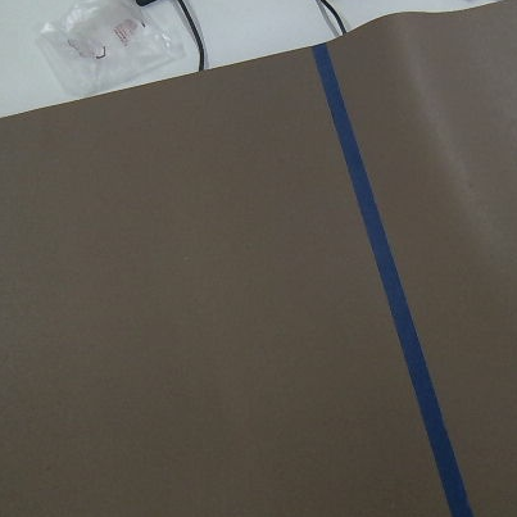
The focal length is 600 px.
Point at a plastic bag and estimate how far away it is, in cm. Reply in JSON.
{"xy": [104, 42], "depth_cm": 55.4}
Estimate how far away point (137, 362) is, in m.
0.334
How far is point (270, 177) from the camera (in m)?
0.372
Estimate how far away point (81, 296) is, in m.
0.351
